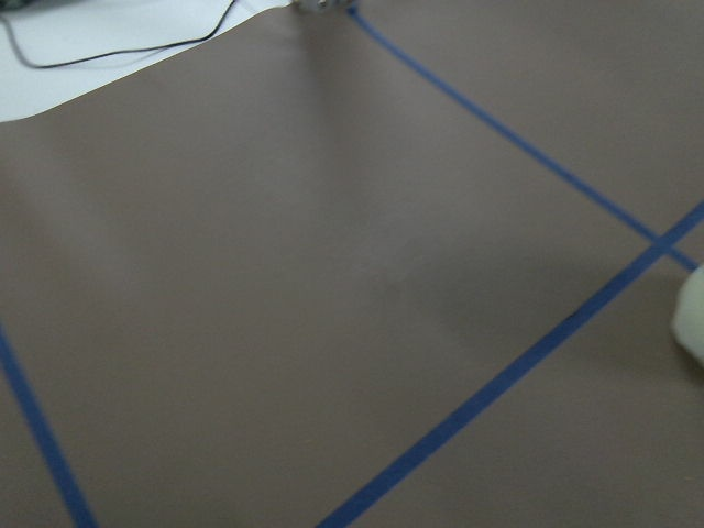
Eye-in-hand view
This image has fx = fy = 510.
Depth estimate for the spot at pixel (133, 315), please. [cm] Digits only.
34.0
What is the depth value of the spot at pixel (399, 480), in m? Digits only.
0.286
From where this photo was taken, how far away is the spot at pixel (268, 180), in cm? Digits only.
40.5
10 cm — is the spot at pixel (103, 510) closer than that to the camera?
No.
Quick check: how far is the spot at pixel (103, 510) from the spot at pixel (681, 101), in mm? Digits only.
555
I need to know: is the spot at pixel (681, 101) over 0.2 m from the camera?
Yes.
